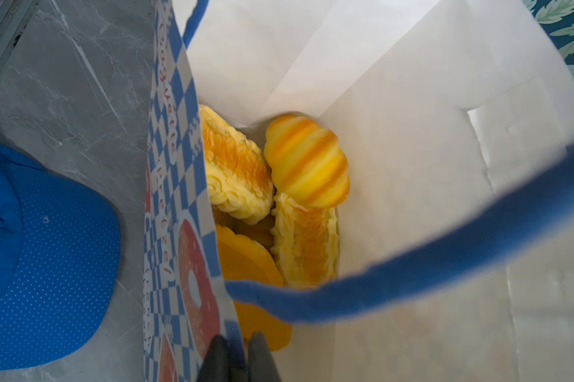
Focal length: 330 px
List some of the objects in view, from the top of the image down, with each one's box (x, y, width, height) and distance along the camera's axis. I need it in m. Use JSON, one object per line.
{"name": "yellow striped bread roll", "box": [200, 104, 74, 121], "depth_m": 0.301}
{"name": "yellow pastry", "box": [264, 115, 86, 93], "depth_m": 0.299}
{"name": "yellow pastry", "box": [272, 191, 68, 98], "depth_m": 0.309}
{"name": "yellow pastry", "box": [228, 214, 46, 36], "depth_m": 0.333}

